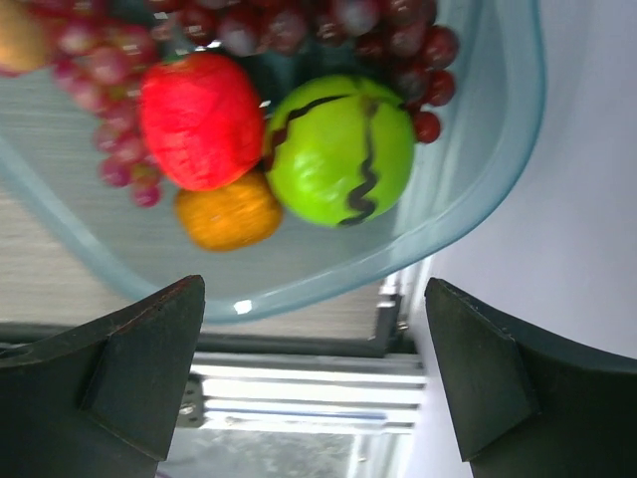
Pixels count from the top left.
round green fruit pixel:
(343, 149)
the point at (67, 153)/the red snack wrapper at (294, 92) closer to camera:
No red snack wrapper in view
